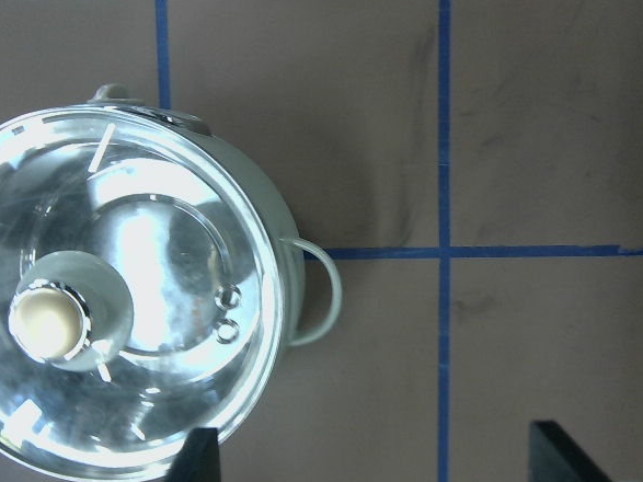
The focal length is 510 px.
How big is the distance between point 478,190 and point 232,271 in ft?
0.73

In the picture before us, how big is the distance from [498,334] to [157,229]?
0.30 metres

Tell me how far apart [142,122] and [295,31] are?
0.18 m

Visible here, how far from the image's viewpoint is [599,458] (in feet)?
1.50

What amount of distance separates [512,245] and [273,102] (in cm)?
24.3

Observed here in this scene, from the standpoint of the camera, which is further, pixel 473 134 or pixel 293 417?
pixel 293 417

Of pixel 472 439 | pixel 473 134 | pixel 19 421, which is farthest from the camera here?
pixel 472 439

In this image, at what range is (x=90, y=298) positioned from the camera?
0.28m

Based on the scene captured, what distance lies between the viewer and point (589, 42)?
1.380 feet

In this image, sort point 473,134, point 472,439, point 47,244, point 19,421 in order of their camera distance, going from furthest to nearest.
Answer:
1. point 472,439
2. point 473,134
3. point 47,244
4. point 19,421

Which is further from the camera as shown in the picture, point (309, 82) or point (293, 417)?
point (293, 417)

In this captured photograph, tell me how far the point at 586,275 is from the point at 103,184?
406 millimetres

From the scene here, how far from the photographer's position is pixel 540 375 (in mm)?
452

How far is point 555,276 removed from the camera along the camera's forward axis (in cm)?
44.2

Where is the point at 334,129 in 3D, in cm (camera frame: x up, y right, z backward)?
(9.6, 1.1, -43.9)

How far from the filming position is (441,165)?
1.435 ft

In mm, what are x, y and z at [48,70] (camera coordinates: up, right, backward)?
(148, -237, -446)

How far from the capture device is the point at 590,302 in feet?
1.45

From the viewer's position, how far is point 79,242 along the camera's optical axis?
39.2cm

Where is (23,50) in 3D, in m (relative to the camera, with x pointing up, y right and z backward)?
(0.165, -0.258, -0.445)

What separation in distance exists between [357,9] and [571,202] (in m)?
0.25

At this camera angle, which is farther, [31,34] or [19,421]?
[31,34]

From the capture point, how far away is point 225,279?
0.39 metres
